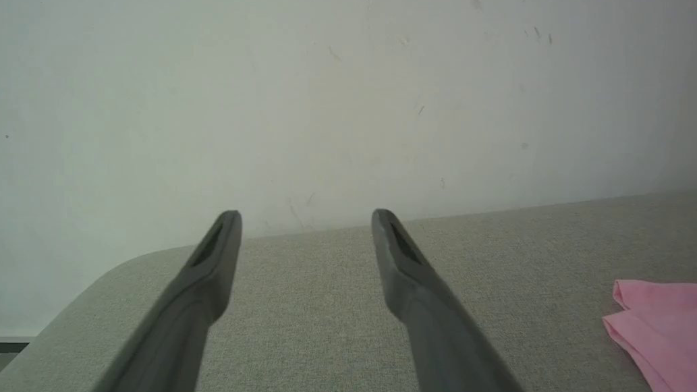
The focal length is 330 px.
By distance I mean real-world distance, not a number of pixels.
Point (5, 354) lies at a distance from point (664, 9) of about 1620mm.
Point (629, 351) lies at roughly 224mm from the camera.
From the lens, point (5, 354) is about 848mm away.
A string stretched from point (77, 359) to point (629, 351) would measure 454mm.
The camera is separated from point (530, 307) by 278mm.
The distance from the camera to point (579, 136) is 533mm.
In this image, the depth of point (77, 359) is roughly 305mm.
